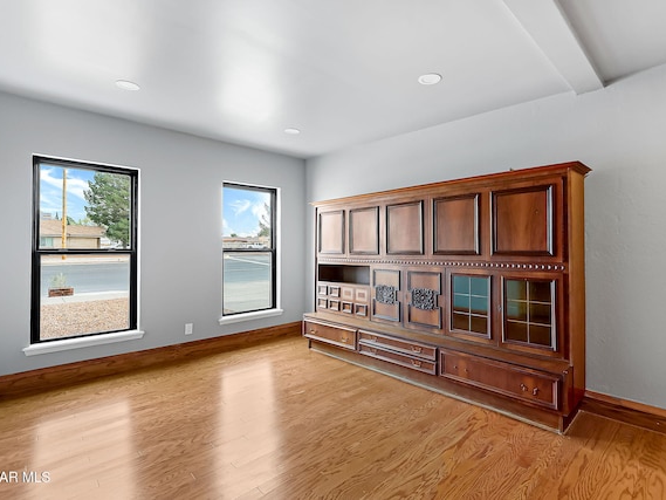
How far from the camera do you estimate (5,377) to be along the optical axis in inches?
124

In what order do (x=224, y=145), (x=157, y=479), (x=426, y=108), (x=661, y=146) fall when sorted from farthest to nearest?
(x=224, y=145) > (x=426, y=108) > (x=661, y=146) > (x=157, y=479)

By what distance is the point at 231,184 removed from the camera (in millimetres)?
4745

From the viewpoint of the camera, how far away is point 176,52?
2.41 metres

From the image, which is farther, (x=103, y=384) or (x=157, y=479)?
(x=103, y=384)

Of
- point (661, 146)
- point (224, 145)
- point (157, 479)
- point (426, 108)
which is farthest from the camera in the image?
point (224, 145)

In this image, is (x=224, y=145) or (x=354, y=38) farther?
(x=224, y=145)

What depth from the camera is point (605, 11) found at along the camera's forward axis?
194cm

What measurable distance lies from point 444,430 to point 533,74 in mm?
2747

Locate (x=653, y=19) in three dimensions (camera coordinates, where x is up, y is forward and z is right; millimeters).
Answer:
(1347, 1995, 1875)

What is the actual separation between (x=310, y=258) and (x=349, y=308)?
1.51 m

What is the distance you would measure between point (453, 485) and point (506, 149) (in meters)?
2.84

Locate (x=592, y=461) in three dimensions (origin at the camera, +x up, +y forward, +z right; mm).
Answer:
(-1294, 2097, 1589)

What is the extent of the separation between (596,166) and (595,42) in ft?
3.16

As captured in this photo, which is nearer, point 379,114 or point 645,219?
point 645,219

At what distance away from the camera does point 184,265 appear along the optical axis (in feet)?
13.9

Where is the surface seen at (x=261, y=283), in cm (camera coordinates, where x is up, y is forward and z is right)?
(-49, 509, -102)

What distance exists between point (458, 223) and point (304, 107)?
180 cm

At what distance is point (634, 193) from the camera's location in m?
2.60

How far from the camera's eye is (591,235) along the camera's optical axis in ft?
9.14

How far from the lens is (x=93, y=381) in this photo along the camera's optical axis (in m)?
3.52

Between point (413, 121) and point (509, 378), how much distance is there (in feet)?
8.65

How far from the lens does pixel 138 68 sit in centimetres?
265
